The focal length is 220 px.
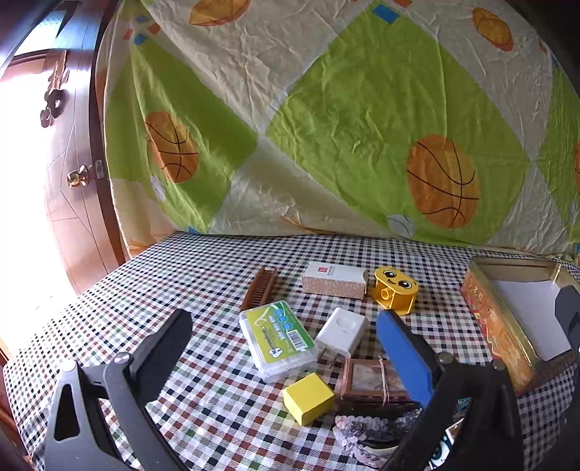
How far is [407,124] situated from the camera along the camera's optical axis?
266 millimetres

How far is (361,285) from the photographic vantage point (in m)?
0.25

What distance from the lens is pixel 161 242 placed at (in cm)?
46.3

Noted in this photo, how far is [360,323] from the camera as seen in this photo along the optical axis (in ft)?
0.64

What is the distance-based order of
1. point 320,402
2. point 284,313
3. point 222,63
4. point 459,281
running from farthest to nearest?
point 222,63
point 459,281
point 284,313
point 320,402

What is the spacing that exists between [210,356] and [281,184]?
1.006 feet

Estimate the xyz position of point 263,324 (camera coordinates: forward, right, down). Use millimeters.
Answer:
(198, -18, 72)

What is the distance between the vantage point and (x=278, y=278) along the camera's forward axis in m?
0.31

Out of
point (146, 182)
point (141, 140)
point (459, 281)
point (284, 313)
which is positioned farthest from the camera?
point (146, 182)

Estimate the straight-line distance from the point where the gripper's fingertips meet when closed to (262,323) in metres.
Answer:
0.08

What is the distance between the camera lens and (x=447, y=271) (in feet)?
0.94

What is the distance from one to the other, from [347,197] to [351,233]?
0.250 feet

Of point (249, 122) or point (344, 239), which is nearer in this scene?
point (249, 122)

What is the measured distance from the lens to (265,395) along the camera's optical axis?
15.3 cm

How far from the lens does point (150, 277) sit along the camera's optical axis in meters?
0.33

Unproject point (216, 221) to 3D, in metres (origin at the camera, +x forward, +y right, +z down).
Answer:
(0.424, -0.131, -0.053)

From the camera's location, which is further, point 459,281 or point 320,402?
point 459,281

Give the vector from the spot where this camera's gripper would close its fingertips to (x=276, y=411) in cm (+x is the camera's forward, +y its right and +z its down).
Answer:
(0.9, -0.5, 9.3)

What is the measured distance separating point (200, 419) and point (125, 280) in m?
0.30

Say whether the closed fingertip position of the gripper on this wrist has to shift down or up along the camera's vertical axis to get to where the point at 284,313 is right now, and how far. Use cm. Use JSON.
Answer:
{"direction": "down", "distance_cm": 3.0}

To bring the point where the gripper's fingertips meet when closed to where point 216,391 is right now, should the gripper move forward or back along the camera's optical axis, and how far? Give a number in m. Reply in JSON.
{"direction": "forward", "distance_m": 0.025}

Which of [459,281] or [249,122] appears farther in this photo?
[249,122]

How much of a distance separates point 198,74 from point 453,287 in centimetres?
58.5

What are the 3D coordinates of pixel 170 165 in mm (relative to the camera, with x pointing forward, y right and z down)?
(388, -230, -168)

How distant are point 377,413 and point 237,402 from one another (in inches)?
4.28

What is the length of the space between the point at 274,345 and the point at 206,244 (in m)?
0.31

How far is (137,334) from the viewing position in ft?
0.69
